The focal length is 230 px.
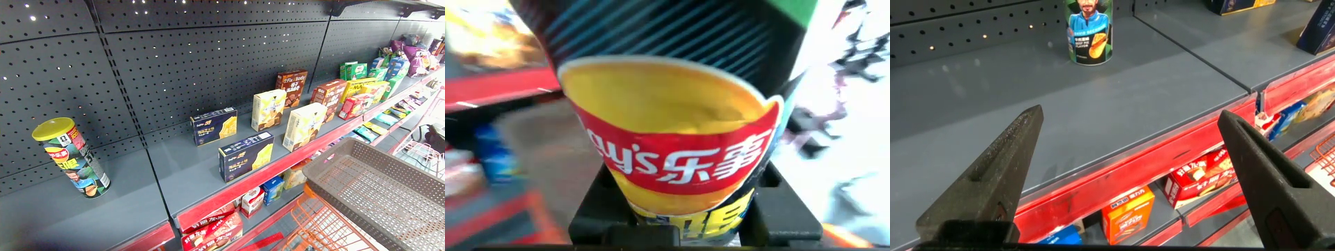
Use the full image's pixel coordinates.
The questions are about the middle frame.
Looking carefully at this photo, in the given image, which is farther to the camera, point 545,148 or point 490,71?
point 545,148

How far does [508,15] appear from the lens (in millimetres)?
317

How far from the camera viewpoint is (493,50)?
1.088 ft

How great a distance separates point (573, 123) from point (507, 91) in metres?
0.125

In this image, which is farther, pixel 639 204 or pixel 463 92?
pixel 463 92

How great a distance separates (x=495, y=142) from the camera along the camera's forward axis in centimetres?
56.8

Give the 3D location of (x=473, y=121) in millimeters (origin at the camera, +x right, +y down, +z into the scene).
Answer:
(-461, -9, 548)

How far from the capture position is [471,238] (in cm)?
54.4

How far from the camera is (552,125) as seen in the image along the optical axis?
0.432 meters

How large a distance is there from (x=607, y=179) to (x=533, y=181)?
0.991 ft

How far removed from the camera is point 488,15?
302 mm

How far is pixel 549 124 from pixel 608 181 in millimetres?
390

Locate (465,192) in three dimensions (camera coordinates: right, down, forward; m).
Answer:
(-0.465, 0.155, 0.534)

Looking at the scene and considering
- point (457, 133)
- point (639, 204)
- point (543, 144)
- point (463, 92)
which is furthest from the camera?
point (457, 133)

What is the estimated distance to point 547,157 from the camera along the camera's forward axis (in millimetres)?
433

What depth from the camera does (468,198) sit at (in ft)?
1.805
